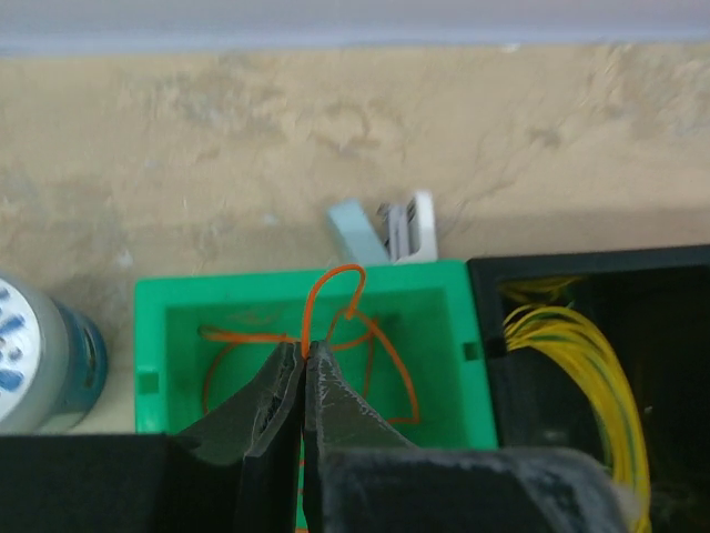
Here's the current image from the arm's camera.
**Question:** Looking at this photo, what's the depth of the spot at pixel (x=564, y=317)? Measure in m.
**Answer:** 0.257 metres

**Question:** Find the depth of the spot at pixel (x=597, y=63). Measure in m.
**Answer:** 0.335 metres

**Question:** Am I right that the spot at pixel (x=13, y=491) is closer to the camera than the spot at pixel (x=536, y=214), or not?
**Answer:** Yes

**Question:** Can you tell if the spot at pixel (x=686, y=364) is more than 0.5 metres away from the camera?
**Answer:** No

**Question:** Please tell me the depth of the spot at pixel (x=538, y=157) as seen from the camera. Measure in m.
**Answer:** 0.303 metres

